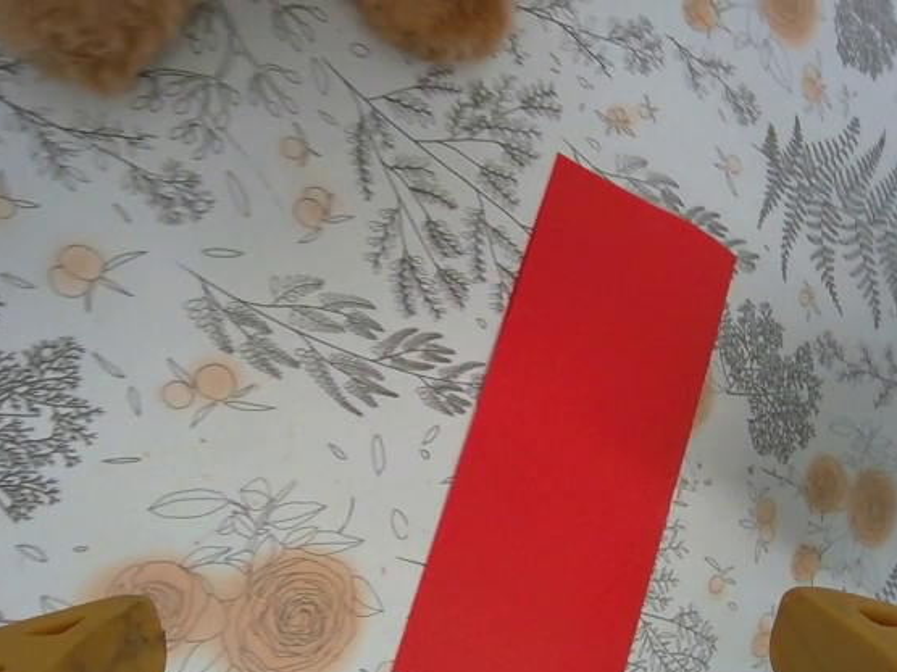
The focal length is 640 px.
1. Find: distance between gripper tips and the paper seen at 579,437. [mm] Number only.
159
